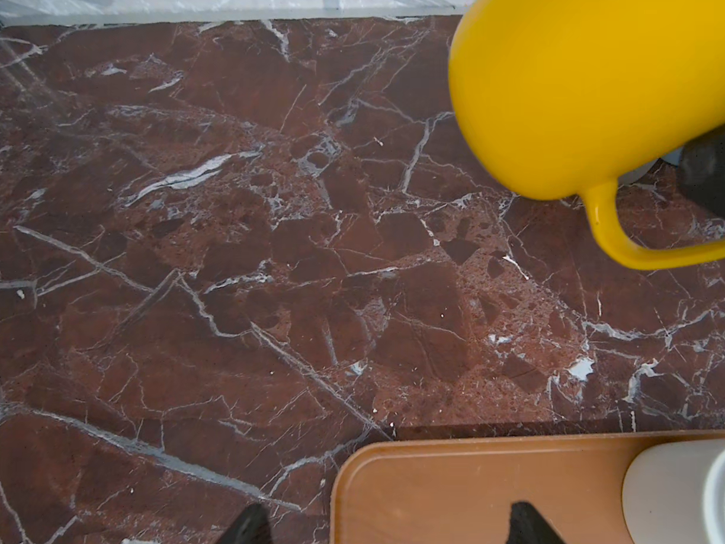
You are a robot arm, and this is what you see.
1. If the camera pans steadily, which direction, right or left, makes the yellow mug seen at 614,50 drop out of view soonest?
left
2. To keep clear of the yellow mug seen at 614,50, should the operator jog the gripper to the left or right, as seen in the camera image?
left
